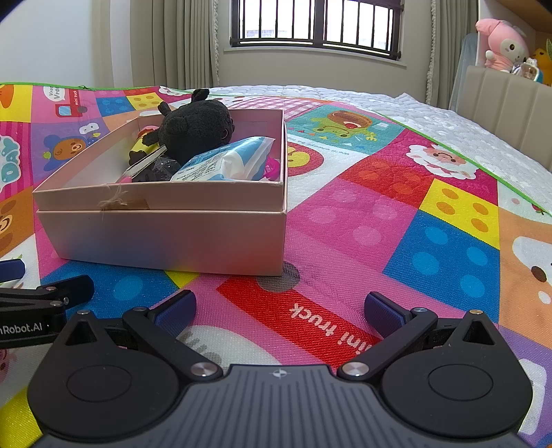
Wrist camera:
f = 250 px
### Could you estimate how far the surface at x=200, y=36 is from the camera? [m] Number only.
1.449

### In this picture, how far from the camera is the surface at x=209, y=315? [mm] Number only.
140

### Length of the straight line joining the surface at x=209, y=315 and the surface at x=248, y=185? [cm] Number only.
7.6

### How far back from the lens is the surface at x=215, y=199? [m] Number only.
0.133

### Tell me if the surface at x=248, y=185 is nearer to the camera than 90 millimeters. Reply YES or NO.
NO

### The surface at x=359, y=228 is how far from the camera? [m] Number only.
0.206

